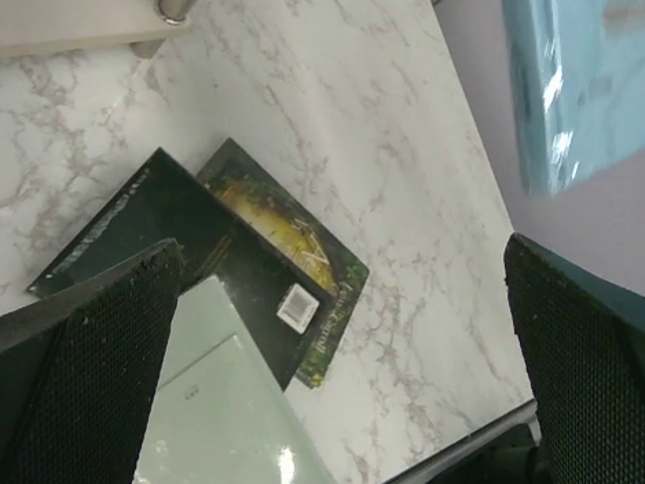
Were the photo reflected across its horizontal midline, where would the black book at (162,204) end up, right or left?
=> left
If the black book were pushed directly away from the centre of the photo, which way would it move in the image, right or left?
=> left
